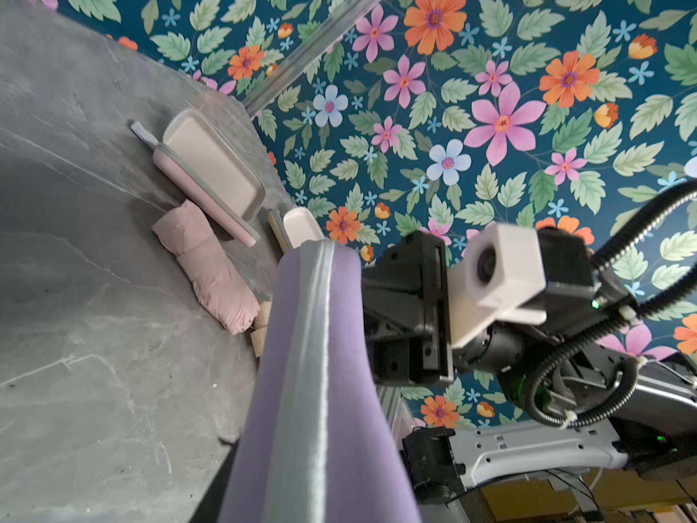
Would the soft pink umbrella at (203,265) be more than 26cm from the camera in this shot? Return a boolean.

true

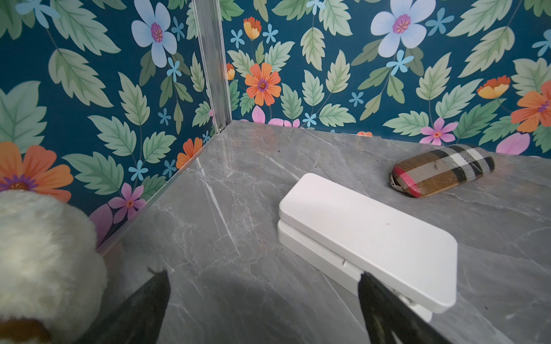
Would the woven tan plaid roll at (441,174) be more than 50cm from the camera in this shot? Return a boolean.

false

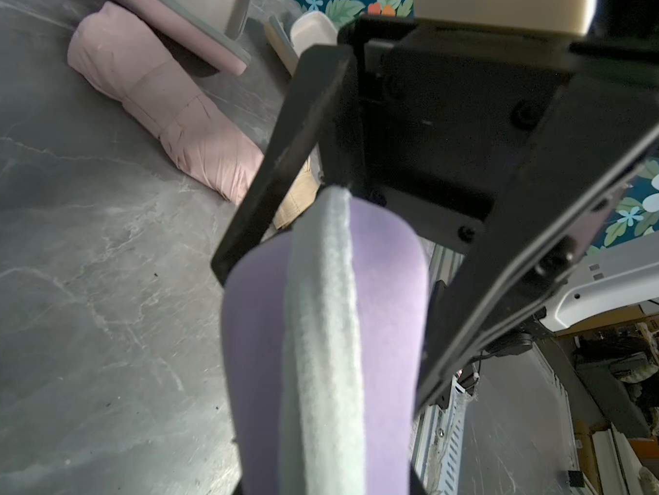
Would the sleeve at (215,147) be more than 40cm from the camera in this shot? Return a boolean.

false

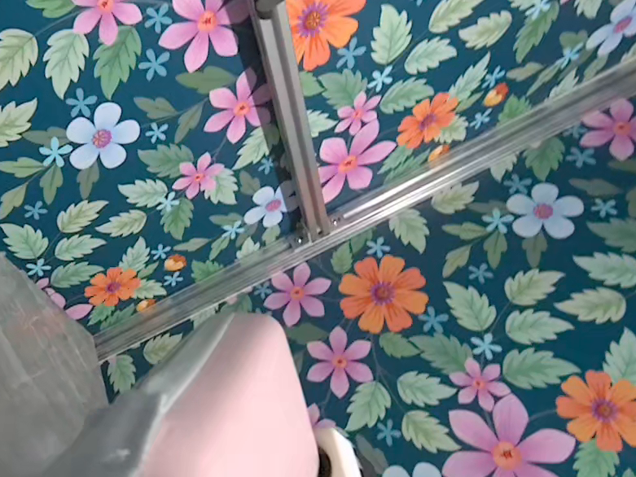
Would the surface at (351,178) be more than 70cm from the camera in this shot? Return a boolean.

true

